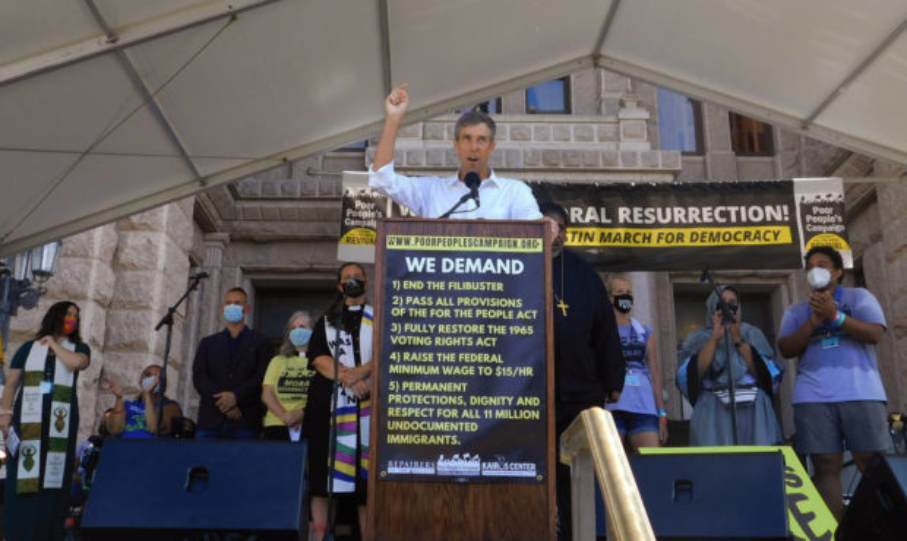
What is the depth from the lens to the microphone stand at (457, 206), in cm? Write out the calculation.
Edge pixels: (439, 218), (477, 191)
Actual size across the line of sight ~ 21.7 cm
Size in the image = sqrt((477 - 439)**2 + (218 - 191)**2) = 47 px
Focal length ~ 880 px
Distance from the camera = focal length * actual size / size in the image = 880 * 21.7 / 47 = 406.3 cm
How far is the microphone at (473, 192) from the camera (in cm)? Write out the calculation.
Edge pixels: (470, 171), (479, 206)
Actual size across the line of sight ~ 16.9 cm
Size in the image = sqrt((479 - 470)**2 + (206 - 171)**2) = 36 px
Distance from the camera = focal length * actual size / size in the image = 880 * 16.9 / 36 = 413.1 cm
